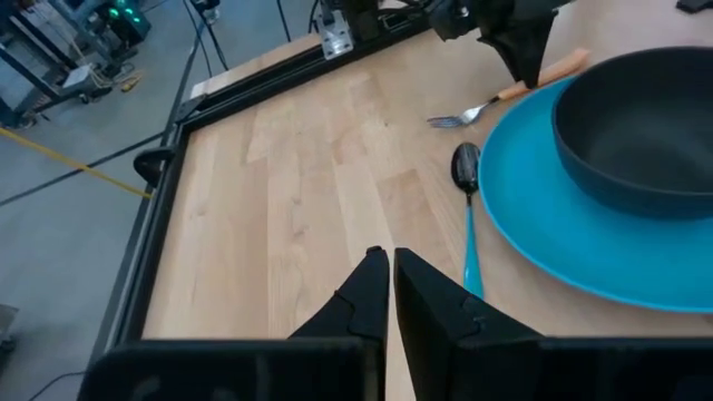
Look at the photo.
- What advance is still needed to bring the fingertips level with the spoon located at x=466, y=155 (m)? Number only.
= 0.271
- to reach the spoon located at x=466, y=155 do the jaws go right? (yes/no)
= yes
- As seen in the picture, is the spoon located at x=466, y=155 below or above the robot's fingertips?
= above
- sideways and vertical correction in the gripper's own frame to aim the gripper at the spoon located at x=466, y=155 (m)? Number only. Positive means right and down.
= [0.099, 0.025]
